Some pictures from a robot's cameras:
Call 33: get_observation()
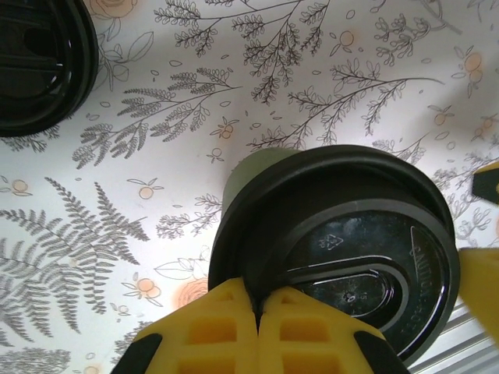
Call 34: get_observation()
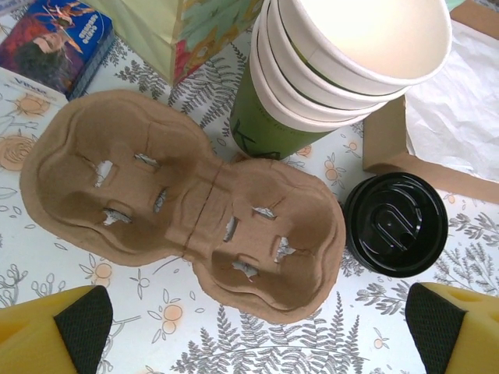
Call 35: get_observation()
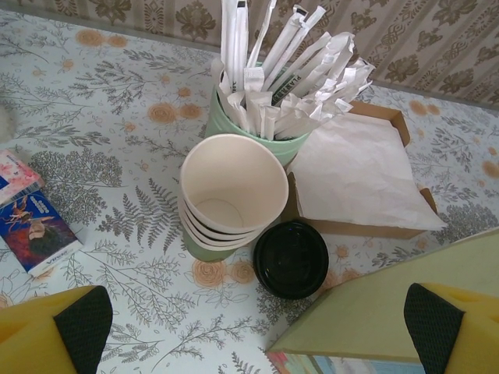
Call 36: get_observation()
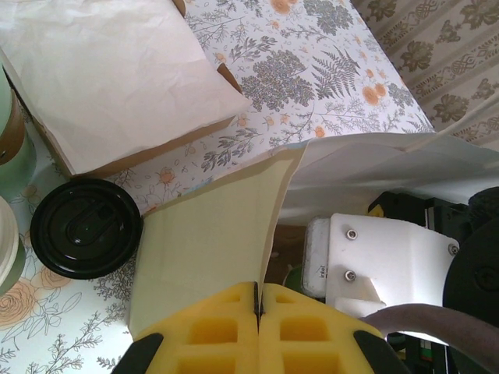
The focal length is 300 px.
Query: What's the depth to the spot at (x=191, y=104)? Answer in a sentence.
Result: The distance from the camera to the spot at (x=191, y=104) is 335 mm.
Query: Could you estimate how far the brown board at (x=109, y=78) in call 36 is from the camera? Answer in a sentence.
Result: The distance from the camera to the brown board at (x=109, y=78) in call 36 comes out to 314 mm.
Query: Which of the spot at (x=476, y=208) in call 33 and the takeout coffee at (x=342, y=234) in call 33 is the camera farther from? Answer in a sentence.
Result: Ranking the spot at (x=476, y=208) in call 33 and the takeout coffee at (x=342, y=234) in call 33 by depth, the farther comes out as the spot at (x=476, y=208) in call 33.
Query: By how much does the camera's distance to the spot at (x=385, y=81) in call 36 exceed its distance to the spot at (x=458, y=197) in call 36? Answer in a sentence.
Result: The offset in depth of the spot at (x=385, y=81) in call 36 relative to the spot at (x=458, y=197) in call 36 is 442 mm.
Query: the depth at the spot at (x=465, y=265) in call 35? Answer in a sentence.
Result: The image puts the spot at (x=465, y=265) in call 35 at a depth of 183 mm.
